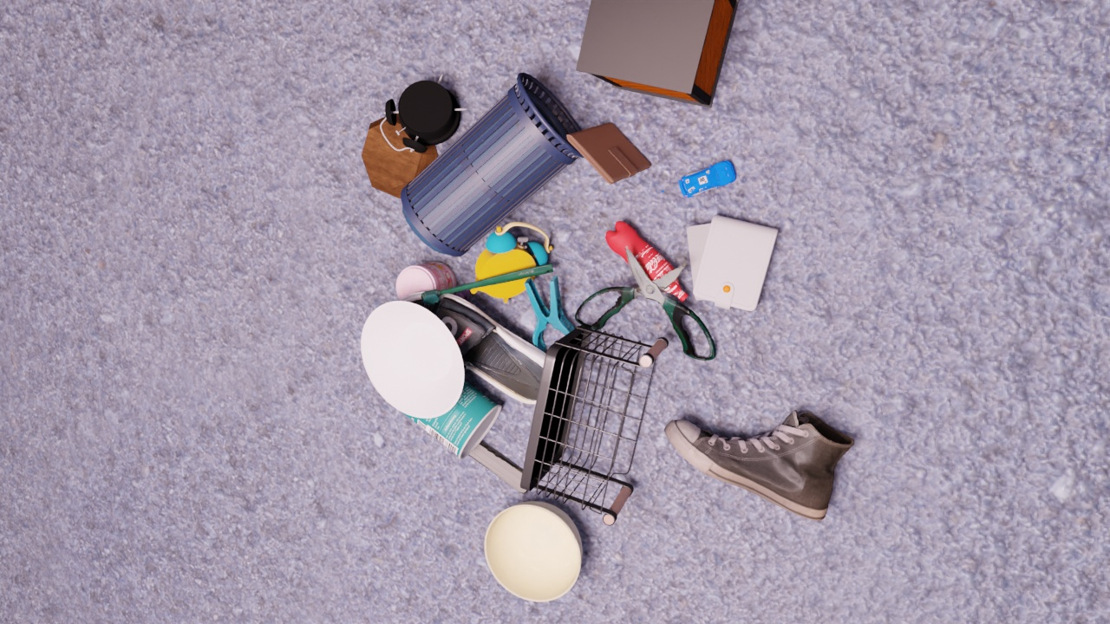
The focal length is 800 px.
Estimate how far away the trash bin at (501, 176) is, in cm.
110.1
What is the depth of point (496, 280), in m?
1.11
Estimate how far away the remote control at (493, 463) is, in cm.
123.6
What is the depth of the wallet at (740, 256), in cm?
106.5
